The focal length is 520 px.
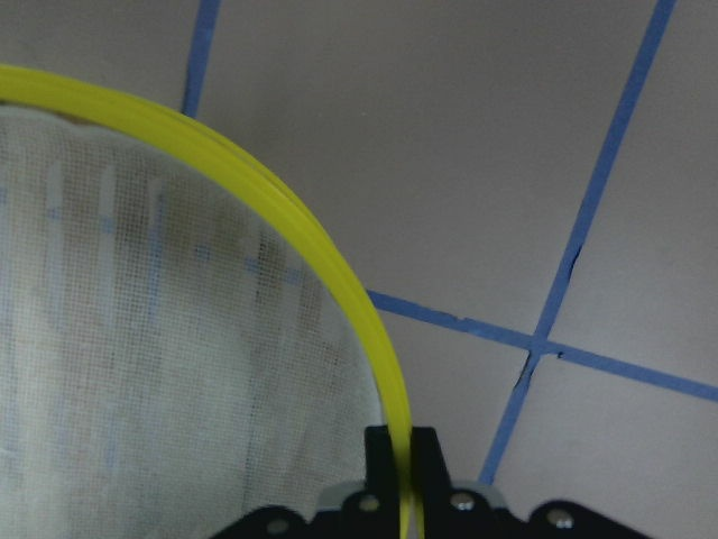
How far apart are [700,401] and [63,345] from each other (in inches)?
14.54

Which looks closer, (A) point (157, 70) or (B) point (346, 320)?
(B) point (346, 320)

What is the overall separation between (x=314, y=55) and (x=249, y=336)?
173mm

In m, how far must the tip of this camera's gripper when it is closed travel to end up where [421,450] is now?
0.021

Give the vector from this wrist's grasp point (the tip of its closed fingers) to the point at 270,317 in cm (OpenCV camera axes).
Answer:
(-4.2, -4.3, 1.0)

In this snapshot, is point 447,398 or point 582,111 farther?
point 447,398

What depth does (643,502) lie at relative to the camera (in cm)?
35.8

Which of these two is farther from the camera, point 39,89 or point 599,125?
point 599,125

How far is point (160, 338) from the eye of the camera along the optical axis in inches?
6.80

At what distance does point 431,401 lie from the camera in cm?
32.9

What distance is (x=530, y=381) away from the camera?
1.084 ft

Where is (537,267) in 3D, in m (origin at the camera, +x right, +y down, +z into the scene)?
(0.104, 0.001, 0.313)

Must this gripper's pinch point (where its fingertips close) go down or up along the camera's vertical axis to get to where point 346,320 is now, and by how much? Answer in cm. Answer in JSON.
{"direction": "up", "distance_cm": 4.3}

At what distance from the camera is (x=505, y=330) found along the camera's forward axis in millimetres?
321

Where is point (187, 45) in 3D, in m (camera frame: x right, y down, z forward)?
(-0.094, -0.117, 0.275)

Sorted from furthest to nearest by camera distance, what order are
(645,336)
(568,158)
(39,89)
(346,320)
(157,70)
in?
1. (645,336)
2. (568,158)
3. (157,70)
4. (346,320)
5. (39,89)

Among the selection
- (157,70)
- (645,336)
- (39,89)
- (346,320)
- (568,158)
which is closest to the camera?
(39,89)

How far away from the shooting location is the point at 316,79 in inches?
11.10

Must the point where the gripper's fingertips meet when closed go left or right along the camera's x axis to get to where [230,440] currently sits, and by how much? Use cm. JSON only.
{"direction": "left", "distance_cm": 5.8}

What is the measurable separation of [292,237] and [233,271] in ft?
0.146

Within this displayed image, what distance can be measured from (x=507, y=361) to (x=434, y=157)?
0.134 meters

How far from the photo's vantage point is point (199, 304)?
6.74 inches

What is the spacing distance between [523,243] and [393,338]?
0.097m

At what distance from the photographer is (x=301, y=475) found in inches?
7.07

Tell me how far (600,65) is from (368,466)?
25.9 cm

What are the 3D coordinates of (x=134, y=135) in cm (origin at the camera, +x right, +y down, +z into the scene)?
(-5.4, -3.0, 12.0)

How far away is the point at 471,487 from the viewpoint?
0.387 feet
